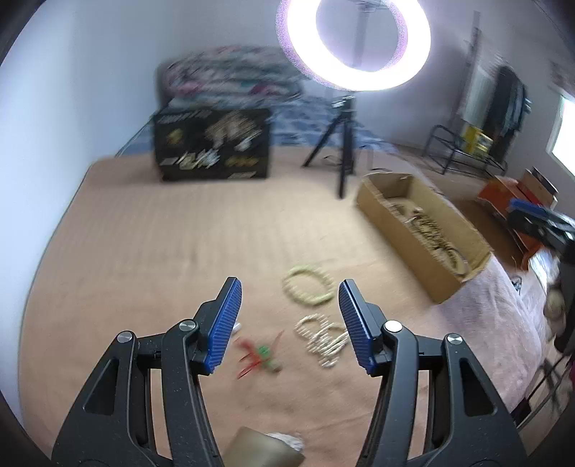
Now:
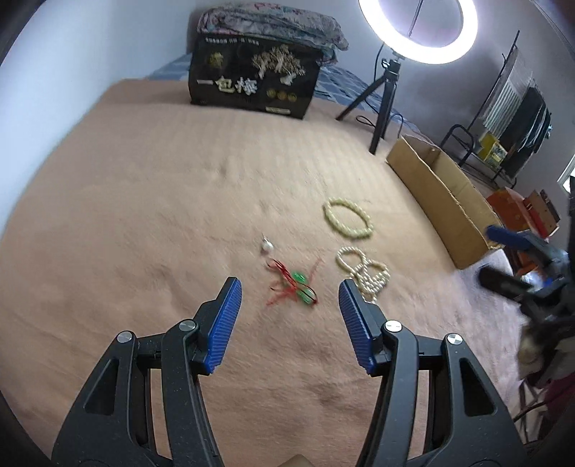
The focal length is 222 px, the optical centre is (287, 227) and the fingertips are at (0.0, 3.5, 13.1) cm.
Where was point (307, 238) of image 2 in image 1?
[269, 314]
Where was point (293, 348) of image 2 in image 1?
[262, 407]
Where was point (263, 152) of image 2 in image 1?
[228, 230]
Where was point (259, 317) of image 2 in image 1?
[232, 385]
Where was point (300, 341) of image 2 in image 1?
[268, 401]
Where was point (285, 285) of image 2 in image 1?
[252, 358]
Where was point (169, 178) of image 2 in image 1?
[149, 272]
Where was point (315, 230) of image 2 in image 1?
[277, 305]
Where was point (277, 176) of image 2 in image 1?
[241, 255]
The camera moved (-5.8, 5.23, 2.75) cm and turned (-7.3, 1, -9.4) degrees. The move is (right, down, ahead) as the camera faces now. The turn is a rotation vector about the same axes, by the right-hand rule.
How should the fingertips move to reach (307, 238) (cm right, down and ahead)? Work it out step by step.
Match in image 1: (269, 314)
Lens distortion: small
Corrected for the turn = (269, 314) rotated by (7.3, -1, 9.4) degrees = (255, 279)
Shift in x = 255 - 307 = -52 px
Pixels from centre = 255 - 287 = -32 px
Depth = (focal length · move right - pixels from centre · move ahead) / shift = (222 · (-5.8) - (-32) · 2.75) / (-52) = (-1287.6 - (-88)) / (-52) = -1199.6 / (-52) = 23.1 cm
Right of the camera = (x - centre x) · depth / focal length = (307 - 287) · 23.1 / 222 = 2.1 cm
Down from the camera = (y - centre y) · depth / focal length = (238 - 227) · 23.1 / 222 = 1.1 cm
Offset = (right, down, depth) - fingertips = (2.1, 1.1, 23.1) - (0.0, 3.5, 13.1) = (2.1, -2.4, 10.0) cm
Would the fingertips close on that exact spot? no
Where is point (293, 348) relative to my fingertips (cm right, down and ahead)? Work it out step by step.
Match in image 1: (262, 407)
Lens distortion: too large to triangulate
Depth ≈ 15.4 cm
Right of the camera ≈ 0.4 cm
Down from the camera ≈ 9.5 cm
Offset = (right, down, depth) - fingertips = (0.4, 9.5, 15.4) - (0.0, 3.5, 13.1) = (0.4, 6.0, 2.3) cm
Would the fingertips close on that exact spot? no
